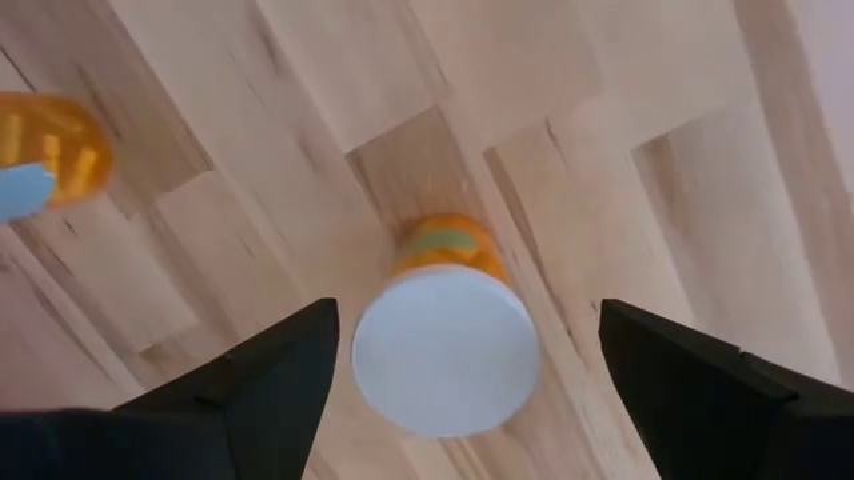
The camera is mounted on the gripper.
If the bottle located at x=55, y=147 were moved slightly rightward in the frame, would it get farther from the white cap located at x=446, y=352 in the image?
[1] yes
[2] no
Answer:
[2] no
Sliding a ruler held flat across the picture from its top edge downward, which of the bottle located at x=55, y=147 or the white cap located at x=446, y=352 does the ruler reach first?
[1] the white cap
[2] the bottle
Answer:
[2] the bottle
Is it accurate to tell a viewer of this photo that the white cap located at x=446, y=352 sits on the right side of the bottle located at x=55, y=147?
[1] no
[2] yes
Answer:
[2] yes
